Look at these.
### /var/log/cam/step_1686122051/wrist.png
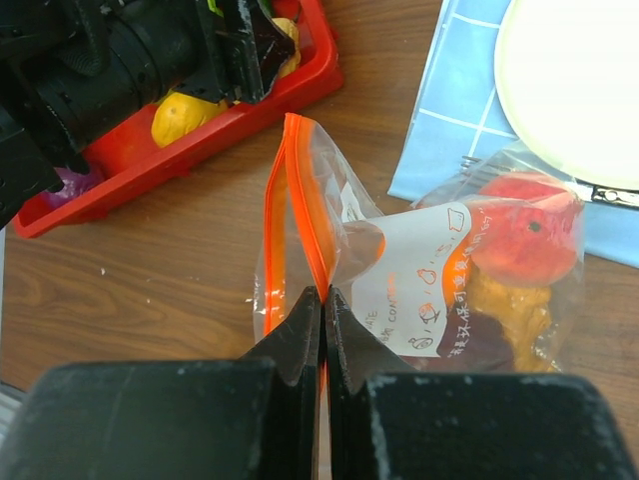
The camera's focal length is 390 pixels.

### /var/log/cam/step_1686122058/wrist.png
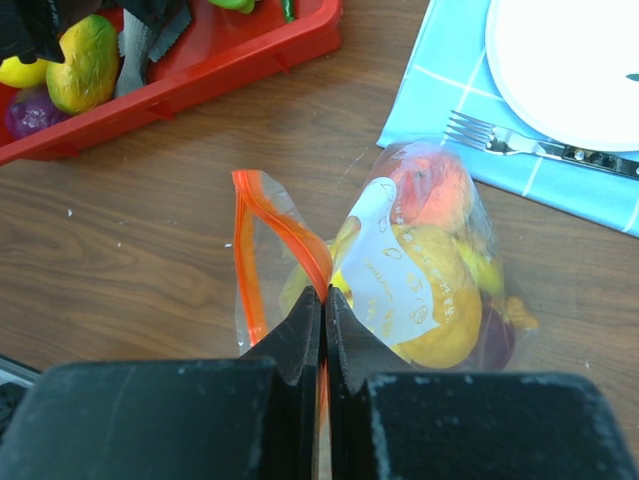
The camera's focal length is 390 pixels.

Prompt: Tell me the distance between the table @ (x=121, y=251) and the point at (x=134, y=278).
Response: 38 mm.

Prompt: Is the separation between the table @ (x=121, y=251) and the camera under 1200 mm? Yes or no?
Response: Yes.

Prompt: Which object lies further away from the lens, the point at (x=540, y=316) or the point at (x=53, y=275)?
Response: The point at (x=53, y=275).

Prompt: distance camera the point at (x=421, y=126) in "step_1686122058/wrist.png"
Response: 365 mm.

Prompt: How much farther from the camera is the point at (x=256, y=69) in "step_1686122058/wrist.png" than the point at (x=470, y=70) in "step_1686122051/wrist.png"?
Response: 52 mm.

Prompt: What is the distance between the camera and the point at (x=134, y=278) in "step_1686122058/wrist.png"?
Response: 470 mm.

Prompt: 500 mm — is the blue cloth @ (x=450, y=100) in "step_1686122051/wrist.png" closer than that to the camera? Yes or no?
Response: Yes.

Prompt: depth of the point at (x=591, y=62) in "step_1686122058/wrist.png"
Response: 321 mm.

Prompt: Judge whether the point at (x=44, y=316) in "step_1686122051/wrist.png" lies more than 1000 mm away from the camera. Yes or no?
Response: No.

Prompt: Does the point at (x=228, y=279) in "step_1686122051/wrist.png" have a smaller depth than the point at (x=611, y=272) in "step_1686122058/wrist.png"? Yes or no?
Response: No.

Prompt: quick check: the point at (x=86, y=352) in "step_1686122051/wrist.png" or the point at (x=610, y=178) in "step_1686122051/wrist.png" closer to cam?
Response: The point at (x=610, y=178) in "step_1686122051/wrist.png".

